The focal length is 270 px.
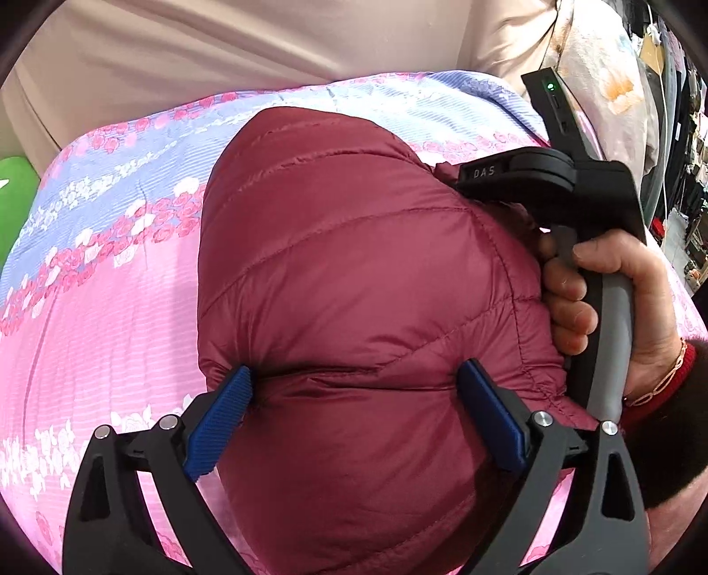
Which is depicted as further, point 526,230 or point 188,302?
point 188,302

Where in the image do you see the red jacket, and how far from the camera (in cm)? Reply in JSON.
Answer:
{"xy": [354, 287], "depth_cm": 9.7}

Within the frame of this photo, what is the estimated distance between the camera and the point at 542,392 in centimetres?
10.3

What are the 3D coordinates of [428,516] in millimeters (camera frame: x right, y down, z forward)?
(26, 79, 66)

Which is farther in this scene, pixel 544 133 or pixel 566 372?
pixel 544 133

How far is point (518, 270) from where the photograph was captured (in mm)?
120

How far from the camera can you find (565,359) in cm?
11.6

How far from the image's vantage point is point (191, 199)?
0.936 ft

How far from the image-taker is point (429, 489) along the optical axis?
2.82 inches

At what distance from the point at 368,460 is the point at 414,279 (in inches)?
2.68

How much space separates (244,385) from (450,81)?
0.679 meters

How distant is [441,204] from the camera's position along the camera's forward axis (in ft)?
0.393

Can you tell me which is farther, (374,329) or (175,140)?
(175,140)

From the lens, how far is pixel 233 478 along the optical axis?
0.095m

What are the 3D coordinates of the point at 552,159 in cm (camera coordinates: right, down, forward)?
(9.5, -6.2, 9.2)

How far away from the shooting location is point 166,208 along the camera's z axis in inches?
10.85

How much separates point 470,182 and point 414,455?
13.5 cm

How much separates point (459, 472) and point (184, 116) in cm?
64.0
